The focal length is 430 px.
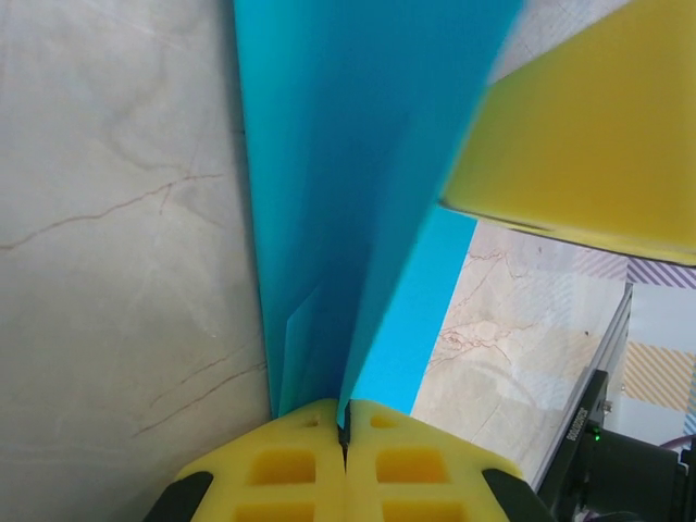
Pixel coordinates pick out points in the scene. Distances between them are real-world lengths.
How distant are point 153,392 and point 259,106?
48 mm

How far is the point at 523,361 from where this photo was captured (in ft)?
0.70

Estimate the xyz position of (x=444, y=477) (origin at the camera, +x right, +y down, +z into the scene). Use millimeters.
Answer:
(16, 33, 65)

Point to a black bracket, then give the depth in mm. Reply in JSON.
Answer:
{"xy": [579, 418], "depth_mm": 345}

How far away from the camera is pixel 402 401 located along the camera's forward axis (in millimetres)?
120

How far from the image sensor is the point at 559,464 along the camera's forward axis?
0.30 meters

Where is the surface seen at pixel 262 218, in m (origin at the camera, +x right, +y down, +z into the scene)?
(-0.014, -0.008, 0.074)

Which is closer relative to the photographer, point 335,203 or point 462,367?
point 335,203

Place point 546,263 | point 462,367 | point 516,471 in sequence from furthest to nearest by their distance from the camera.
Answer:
point 546,263 > point 462,367 > point 516,471

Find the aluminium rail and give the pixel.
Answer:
(611, 327)

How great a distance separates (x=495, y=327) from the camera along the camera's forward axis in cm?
17.6

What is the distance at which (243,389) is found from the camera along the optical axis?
7.7 cm

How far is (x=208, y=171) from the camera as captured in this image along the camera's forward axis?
0.218ft

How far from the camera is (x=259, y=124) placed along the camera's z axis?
2.75 inches

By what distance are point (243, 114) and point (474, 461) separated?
0.216 ft

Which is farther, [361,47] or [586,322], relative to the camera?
[586,322]

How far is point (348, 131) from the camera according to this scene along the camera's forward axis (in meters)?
0.08

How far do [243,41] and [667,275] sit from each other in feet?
2.08

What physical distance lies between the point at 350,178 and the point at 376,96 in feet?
0.05
